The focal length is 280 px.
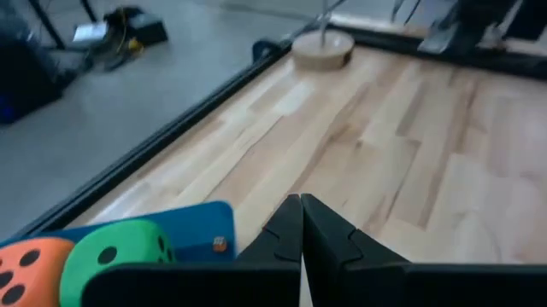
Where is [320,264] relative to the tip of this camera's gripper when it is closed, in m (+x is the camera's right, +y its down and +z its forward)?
(0.002, 0.010, -0.035)

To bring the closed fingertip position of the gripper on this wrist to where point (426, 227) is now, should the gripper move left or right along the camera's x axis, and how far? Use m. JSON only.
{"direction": "right", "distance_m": 0.173}

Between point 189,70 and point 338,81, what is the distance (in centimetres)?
220.1

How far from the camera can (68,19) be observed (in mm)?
3234

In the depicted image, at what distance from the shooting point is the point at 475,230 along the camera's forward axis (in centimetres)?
32.7

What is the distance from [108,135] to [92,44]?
144.2 cm

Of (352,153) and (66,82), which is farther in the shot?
(66,82)

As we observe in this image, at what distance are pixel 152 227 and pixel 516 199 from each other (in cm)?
44.1

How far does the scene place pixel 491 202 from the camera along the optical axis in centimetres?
35.2

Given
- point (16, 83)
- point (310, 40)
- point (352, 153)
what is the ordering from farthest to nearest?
1. point (16, 83)
2. point (310, 40)
3. point (352, 153)

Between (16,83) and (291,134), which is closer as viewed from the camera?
(291,134)

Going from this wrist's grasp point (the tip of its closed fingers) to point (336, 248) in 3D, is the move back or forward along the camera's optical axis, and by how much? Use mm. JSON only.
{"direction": "back", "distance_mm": 45}

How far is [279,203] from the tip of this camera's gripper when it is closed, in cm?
27.1

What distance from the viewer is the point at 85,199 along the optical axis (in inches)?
15.22

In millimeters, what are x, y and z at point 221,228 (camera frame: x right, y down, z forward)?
(-64, 87, 327)

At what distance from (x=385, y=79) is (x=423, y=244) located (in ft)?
1.21

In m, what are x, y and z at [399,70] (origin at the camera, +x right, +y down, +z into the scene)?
(0.267, -0.185, 0.594)

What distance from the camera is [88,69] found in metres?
2.70

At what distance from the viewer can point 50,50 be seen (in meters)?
2.84

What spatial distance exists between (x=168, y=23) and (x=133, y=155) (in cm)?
352.9

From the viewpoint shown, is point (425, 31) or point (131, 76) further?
point (131, 76)

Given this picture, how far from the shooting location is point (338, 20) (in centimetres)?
77.7

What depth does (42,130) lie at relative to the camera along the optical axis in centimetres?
204.4

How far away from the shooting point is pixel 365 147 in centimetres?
43.7

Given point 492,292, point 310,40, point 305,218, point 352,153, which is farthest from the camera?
point 310,40

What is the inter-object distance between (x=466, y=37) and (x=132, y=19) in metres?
3.33

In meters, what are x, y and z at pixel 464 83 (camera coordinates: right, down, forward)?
(0.373, -0.142, 0.542)
